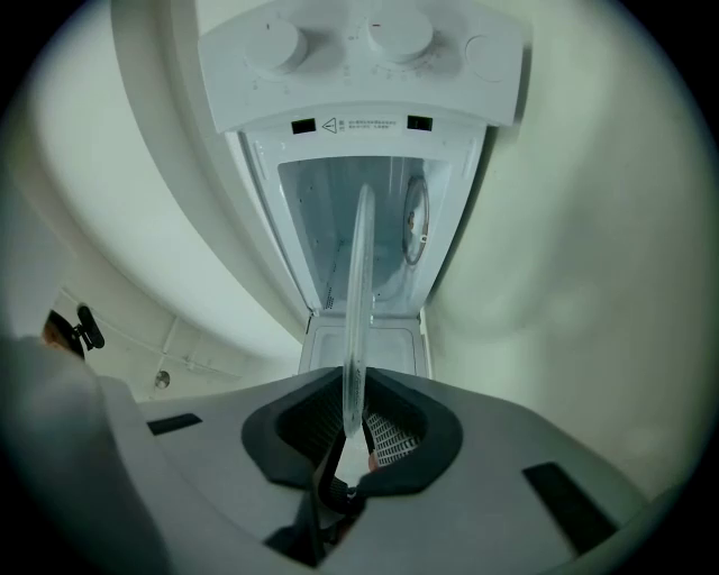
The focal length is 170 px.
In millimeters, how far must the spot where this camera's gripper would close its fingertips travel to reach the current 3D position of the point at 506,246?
174

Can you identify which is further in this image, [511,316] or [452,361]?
[452,361]

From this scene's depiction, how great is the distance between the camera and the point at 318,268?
32.8 centimetres

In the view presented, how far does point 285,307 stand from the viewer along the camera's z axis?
116.3 centimetres

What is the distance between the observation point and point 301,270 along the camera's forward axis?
269 millimetres

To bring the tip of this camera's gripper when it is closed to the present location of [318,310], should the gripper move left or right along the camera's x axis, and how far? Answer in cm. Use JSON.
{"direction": "left", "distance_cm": 8.3}

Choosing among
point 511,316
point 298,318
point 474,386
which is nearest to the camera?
point 511,316

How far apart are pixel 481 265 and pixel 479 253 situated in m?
0.016

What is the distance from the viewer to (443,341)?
26.3cm

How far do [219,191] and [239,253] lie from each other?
0.291m

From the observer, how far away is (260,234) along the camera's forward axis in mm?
654

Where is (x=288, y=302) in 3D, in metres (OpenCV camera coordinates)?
(-0.510, 0.119, 1.148)

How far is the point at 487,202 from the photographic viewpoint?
6.00 inches

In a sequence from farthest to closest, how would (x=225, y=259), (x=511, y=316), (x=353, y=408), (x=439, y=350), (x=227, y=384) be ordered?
(x=227, y=384)
(x=225, y=259)
(x=439, y=350)
(x=511, y=316)
(x=353, y=408)

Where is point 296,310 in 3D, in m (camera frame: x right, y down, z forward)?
(-0.485, 0.187, 1.234)

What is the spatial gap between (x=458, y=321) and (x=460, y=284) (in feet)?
0.173

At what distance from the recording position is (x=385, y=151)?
13.3 centimetres

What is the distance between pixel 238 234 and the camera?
648 mm

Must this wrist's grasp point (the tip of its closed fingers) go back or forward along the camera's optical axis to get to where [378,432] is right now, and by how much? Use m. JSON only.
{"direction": "back", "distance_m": 0.021}

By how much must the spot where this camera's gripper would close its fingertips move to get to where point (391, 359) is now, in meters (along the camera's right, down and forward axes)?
(0.068, 0.091, 0.205)

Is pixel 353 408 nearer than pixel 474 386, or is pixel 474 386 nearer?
pixel 353 408

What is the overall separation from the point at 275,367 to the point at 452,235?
3.341 m

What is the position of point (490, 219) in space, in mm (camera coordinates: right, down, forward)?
(141, -72, 151)

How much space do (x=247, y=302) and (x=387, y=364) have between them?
0.888 metres

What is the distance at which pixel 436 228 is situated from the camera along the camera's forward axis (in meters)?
0.201

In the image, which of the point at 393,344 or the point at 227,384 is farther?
the point at 227,384

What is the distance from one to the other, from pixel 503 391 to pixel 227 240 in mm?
895
